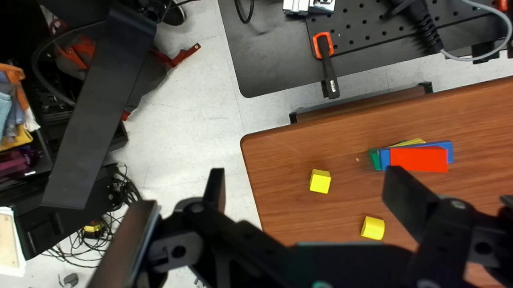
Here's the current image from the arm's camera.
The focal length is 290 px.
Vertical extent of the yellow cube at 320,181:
29 millimetres.
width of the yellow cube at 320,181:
32 millimetres.
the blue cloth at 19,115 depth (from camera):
928 millimetres.
